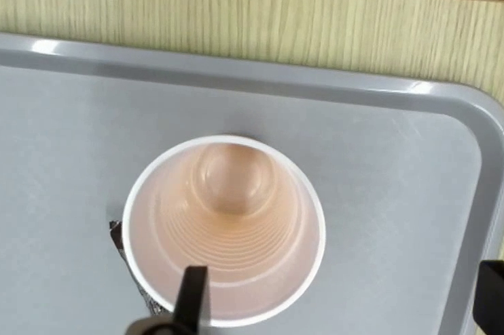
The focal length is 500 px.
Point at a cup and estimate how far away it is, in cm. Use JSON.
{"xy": [222, 206], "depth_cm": 34.5}
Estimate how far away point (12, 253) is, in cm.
35.8
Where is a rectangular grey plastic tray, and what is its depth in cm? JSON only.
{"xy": [26, 121], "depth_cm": 32.7}
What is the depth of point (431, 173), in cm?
33.8
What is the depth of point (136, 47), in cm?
30.3
